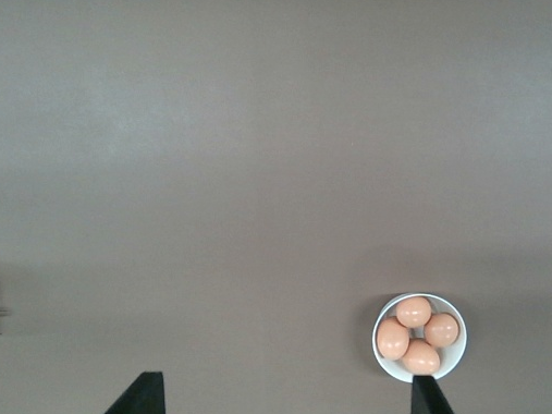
(1) How wide do my fingers need to spread to hold the brown egg at (421, 360) (cm)?
Solution: Somewhere near 4.4 centimetres.
(2) How distant is the bowl at (451, 354) from the brown egg at (421, 360) (cm)?
Solution: They're about 4.3 centimetres apart.
